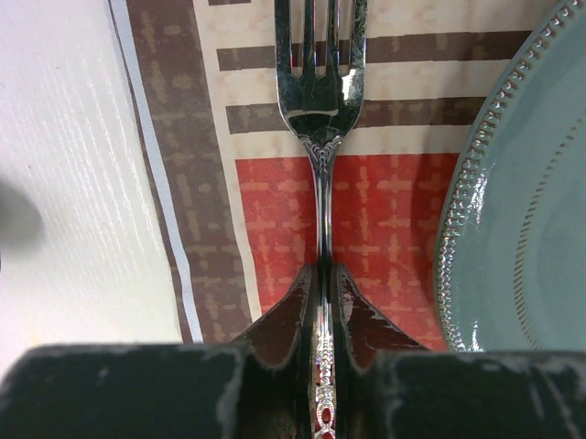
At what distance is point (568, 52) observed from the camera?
0.093 meters

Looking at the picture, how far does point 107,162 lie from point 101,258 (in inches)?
1.67

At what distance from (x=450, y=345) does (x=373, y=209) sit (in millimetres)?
56

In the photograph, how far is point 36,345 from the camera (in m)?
0.195

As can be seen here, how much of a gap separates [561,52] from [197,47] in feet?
0.334

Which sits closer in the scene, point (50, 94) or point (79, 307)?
point (50, 94)

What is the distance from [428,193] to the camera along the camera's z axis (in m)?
0.132

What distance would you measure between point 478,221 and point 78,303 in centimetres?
16.5

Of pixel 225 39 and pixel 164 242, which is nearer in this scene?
pixel 225 39

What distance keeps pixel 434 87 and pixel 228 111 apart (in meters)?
0.066

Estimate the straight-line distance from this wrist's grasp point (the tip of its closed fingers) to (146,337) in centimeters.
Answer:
9.1

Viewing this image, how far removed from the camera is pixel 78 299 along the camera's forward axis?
0.178 metres

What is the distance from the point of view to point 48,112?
14.2 centimetres

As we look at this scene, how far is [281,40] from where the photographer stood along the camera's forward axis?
0.116 meters

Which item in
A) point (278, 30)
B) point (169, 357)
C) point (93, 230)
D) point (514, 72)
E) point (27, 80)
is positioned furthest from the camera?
point (93, 230)

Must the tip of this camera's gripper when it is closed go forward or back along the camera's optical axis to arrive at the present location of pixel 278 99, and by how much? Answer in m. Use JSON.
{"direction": "back", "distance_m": 0.026}

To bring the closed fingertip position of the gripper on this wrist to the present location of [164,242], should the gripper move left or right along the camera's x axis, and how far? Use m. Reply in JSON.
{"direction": "left", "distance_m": 0.062}

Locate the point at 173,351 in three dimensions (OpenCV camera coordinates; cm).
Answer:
(-1.0, 1.1, 3.4)

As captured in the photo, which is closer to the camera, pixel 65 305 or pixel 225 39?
pixel 225 39

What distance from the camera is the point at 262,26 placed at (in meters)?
0.118

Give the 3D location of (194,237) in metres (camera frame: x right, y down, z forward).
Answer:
(-0.037, 0.007, 0.154)

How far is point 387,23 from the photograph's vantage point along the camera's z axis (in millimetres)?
112

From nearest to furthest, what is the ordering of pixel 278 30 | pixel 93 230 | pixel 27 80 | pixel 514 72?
pixel 514 72 < pixel 278 30 < pixel 27 80 < pixel 93 230

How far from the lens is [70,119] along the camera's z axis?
0.466 feet

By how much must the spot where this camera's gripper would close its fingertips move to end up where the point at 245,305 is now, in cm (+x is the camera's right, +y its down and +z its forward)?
(-3.1, 1.6, 1.5)

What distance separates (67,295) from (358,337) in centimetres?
14.8

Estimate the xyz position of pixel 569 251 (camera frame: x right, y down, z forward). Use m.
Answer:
(0.093, 0.011, 0.124)
